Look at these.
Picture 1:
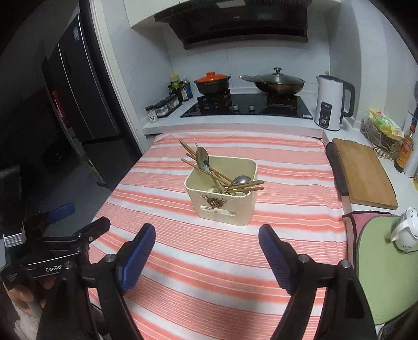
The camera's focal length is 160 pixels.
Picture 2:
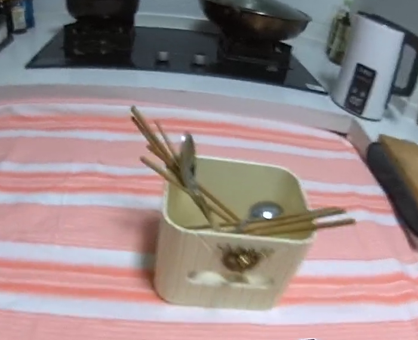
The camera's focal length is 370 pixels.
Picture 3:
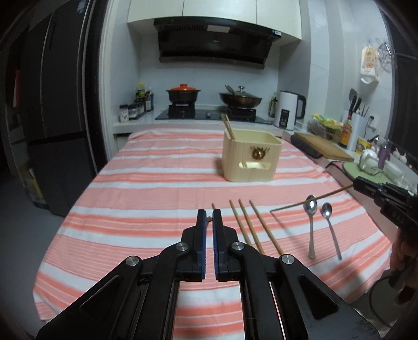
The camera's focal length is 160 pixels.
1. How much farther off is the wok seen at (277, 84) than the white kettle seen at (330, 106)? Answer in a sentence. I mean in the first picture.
How much farther the wok seen at (277, 84) is than the white kettle seen at (330, 106) from the camera: 17.6 cm.
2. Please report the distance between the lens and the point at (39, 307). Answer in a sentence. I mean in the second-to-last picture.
From the lens, the point at (39, 307) is about 36.5 cm away.
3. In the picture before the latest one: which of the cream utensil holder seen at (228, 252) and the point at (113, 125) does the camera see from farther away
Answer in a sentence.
For the cream utensil holder seen at (228, 252) versus the point at (113, 125), the deeper object is the point at (113, 125).
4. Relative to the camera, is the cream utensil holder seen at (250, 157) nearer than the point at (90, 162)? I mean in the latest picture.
yes
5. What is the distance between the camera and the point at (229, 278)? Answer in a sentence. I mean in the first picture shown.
The camera is separated from the point at (229, 278) by 31.3 cm.
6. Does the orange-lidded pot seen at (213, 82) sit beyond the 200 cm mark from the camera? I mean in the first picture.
no
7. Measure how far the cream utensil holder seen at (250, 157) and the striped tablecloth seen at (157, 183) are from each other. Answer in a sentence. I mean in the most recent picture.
The distance from the cream utensil holder seen at (250, 157) to the striped tablecloth seen at (157, 183) is 26.9 cm.
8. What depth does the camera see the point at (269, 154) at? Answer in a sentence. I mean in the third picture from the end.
The range from the camera to the point at (269, 154) is 58.6 cm.
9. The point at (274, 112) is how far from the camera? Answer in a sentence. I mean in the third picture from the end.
Relative to the camera, the point at (274, 112) sits at a depth of 72.8 cm.
